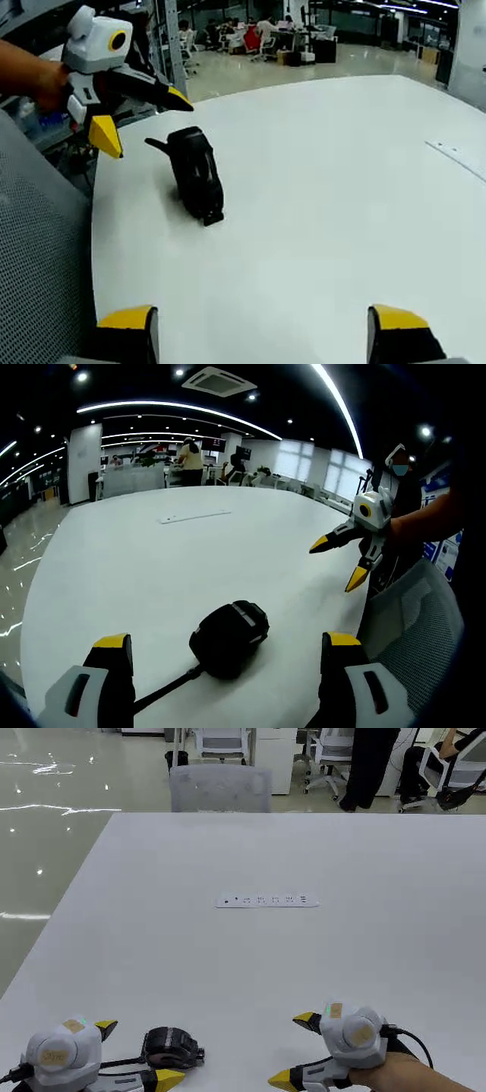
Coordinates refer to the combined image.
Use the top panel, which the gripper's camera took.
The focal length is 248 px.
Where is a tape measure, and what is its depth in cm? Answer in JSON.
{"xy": [196, 175], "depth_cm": 25.5}
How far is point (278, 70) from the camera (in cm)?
406.5
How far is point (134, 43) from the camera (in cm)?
84.3
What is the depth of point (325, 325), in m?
0.177
